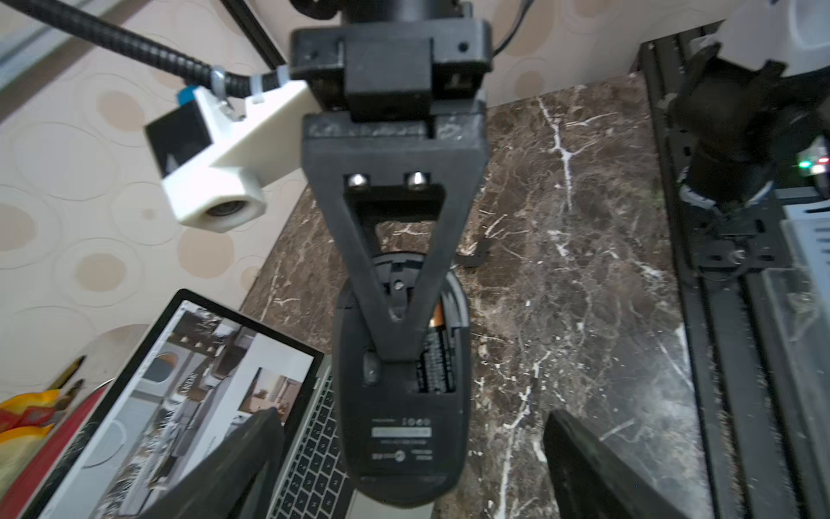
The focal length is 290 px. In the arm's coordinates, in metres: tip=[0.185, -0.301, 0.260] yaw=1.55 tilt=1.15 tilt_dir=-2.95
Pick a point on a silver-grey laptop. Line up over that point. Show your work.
Silver-grey laptop: pixel (211, 368)
Going straight down, the gripper lands at: (434, 432)
Error right in the picture ≈ -0.307 m
Error up in the picture ≈ 0.089 m
Picture right, in the arm's axes = (cos(yaw), sin(yaw)) = (cos(1.55), sin(1.55)) = (0.021, 1.000)
Picture up, in the arm's axes = (-sin(yaw), cos(yaw)) = (-1.000, 0.021)
Move = error right * picture right + error up * picture up = -0.307 * (0.021, 1.000) + 0.089 * (-1.000, 0.021) = (-0.095, -0.305) m
Goal = tip + move = (0.185, -0.301) + (-0.095, -0.305) = (0.090, -0.606) m
Length of the move = sqrt((-0.095)^2 + (-0.305)^2) = 0.319 m
Lined up already (within 0.02 m)? 0.319 >= 0.02, so no
